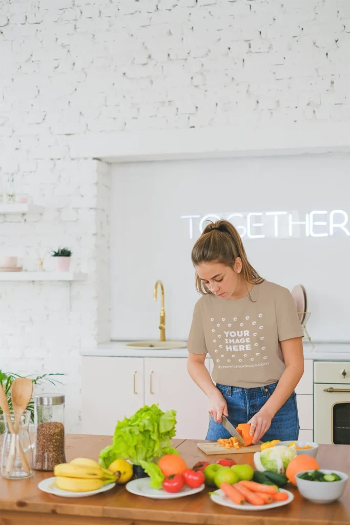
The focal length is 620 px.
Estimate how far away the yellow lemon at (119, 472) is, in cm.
176.5
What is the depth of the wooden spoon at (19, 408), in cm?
187.4
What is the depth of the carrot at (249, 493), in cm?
158.2
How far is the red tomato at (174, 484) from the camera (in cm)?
167.3
